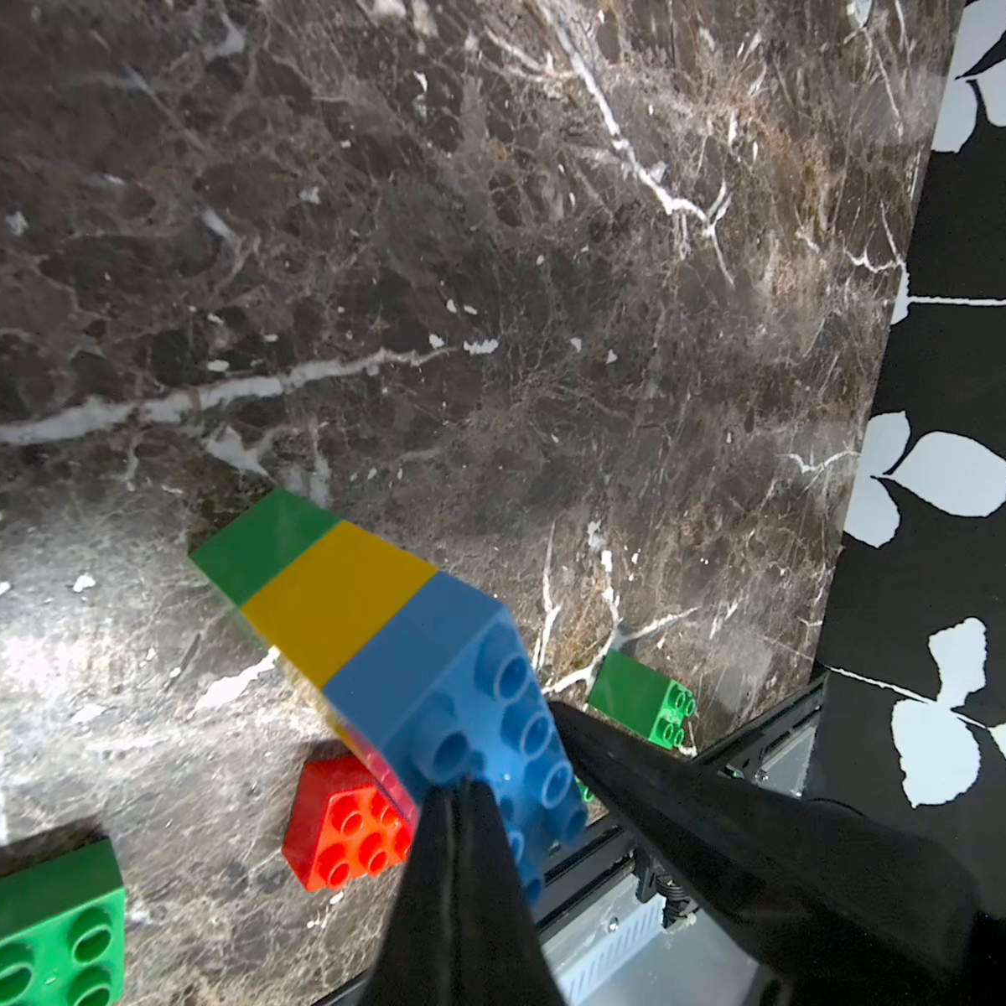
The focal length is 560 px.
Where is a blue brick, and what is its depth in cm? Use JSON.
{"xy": [437, 693], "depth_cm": 9.6}
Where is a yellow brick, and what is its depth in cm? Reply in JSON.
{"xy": [324, 605], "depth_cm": 12.2}
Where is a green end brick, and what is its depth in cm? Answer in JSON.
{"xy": [45, 920], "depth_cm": 13.2}
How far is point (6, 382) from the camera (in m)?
0.124
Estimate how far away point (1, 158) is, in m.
0.117
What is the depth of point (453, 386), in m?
0.207
